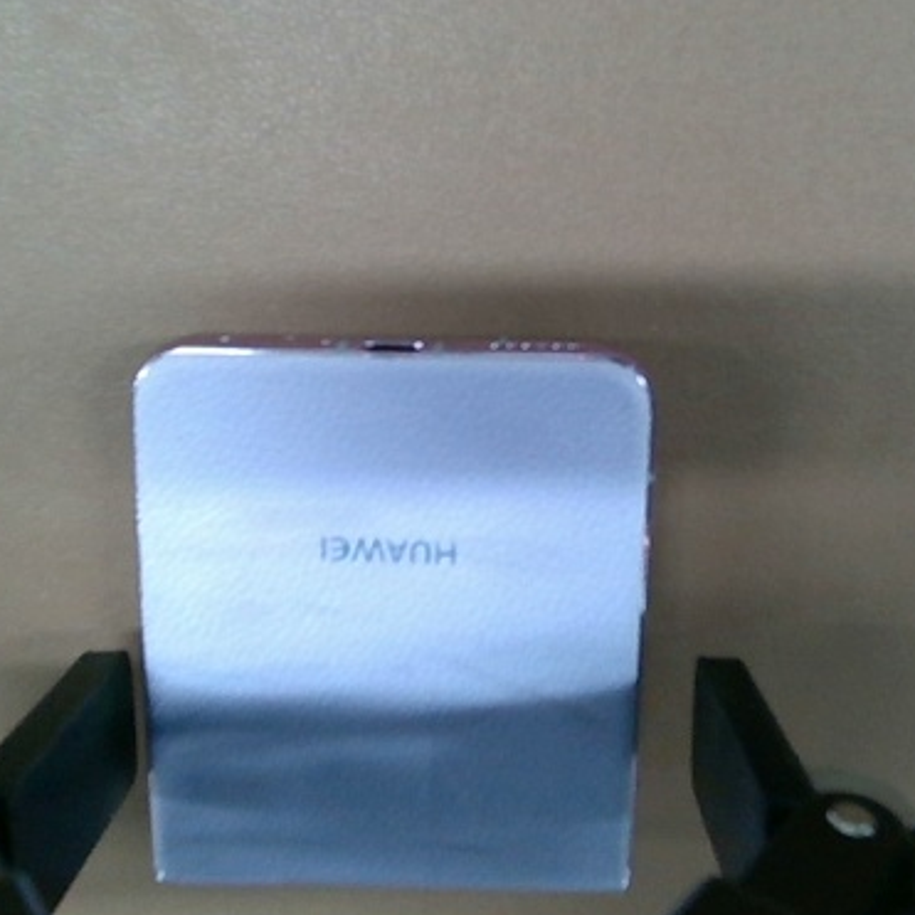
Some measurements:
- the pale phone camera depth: 12.9 centimetres.
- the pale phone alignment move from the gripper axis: Left by 0.1 centimetres, up by 2.7 centimetres.
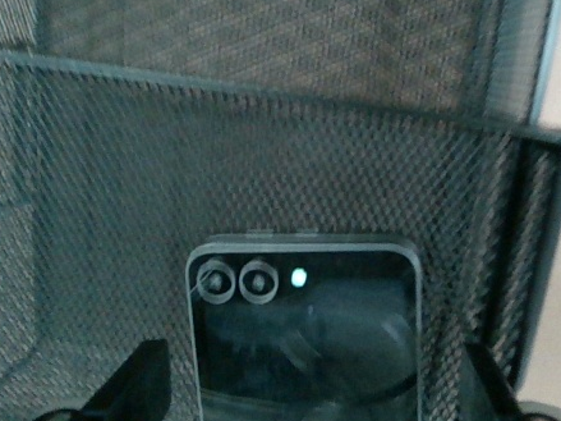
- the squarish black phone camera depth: 15.5 centimetres.
